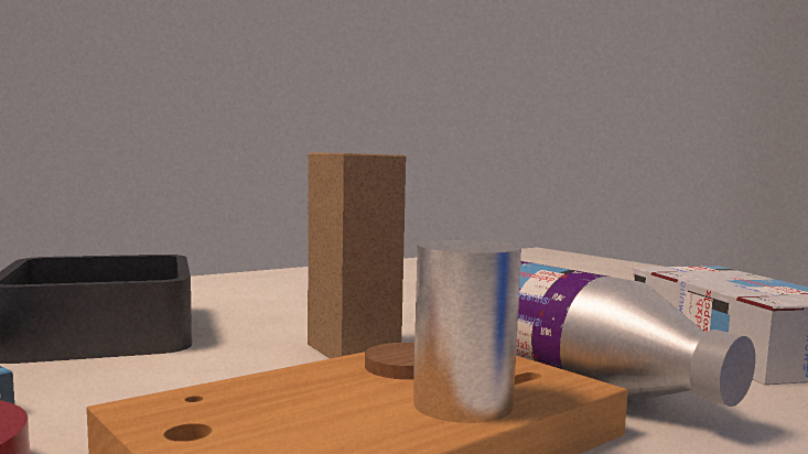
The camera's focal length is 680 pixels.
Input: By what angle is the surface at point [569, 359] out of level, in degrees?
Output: 78 degrees
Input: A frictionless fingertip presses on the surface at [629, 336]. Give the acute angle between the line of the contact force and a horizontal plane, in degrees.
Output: 22 degrees
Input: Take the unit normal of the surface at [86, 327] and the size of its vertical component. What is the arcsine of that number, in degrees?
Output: 0 degrees
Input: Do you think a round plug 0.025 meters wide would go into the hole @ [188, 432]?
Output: no
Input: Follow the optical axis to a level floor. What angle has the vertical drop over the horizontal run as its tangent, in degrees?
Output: 5 degrees
